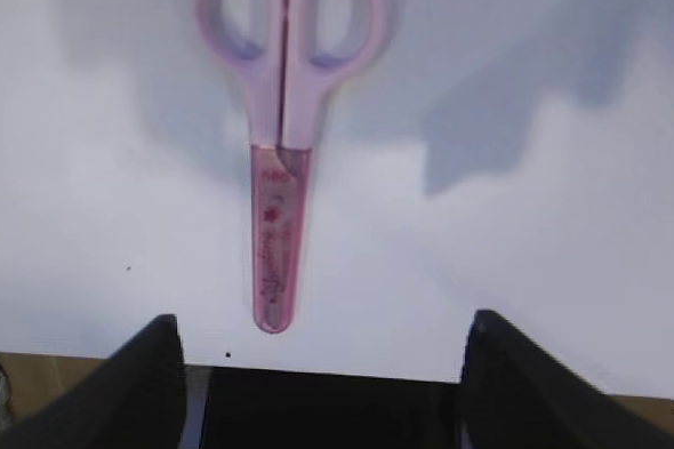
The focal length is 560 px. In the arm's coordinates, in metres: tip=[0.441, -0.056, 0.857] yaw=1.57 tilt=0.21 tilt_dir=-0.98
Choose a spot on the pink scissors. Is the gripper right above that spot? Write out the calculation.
Pink scissors: pixel (282, 130)
Going straight down, the gripper lands at: (353, 187)
Offset right in the image ≈ -0.021 m
Offset up in the image ≈ 0.019 m
Image right, in the arm's axes = (cos(yaw), sin(yaw)) = (cos(1.57), sin(1.57)) = (0.001, 1.000)
Image up, in the arm's axes = (-sin(yaw), cos(yaw)) = (-1.000, 0.001)
Move = offset right × image right + offset up × image up = -0.021 × (0.001, 1.000) + 0.019 × (-1.000, 0.001) = (-0.019, -0.021) m
Goal = tip + move = (0.441, -0.056) + (-0.019, -0.021) = (0.422, -0.077) m
Distance to move = √((-0.019)² + (-0.021)²) = 0.028 m
Lined up (within 0.02 m)? 0.028 ≥ 0.02, so no
